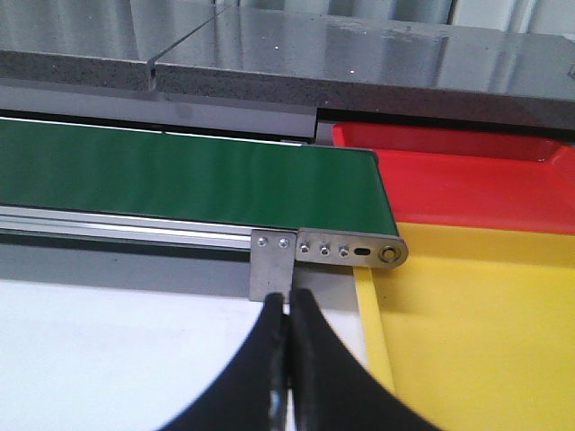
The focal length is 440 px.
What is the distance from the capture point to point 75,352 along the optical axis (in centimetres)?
30.1

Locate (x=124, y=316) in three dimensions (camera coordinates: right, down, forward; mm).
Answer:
(-119, 83, 331)

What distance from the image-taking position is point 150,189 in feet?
1.157

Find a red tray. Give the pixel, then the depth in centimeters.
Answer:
(466, 174), 57.2 centimeters

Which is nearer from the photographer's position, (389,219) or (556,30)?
(389,219)

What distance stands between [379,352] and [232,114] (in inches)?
16.72

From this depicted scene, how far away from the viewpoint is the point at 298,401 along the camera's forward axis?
8.8cm

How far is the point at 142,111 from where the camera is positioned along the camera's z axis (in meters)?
0.626

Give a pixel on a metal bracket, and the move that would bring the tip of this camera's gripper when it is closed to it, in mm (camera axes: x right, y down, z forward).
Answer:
(270, 274), offset (-14, 21, 222)

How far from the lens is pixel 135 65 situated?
22.76 inches

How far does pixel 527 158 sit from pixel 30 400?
629 millimetres

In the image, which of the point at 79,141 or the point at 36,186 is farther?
the point at 79,141

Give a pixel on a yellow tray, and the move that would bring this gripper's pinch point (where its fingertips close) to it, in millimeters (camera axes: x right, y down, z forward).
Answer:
[475,331], offset (141, 64, 220)

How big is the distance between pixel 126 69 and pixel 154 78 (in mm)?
36

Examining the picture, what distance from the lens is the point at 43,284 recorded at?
355 mm

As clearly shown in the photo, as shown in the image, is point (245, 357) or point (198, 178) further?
point (198, 178)

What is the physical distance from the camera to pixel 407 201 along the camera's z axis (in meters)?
0.502

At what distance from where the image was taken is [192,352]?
12.10 inches

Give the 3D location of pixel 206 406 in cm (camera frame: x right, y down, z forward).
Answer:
(-1.2, 3.0, 6.7)

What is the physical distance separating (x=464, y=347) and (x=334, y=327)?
94 mm
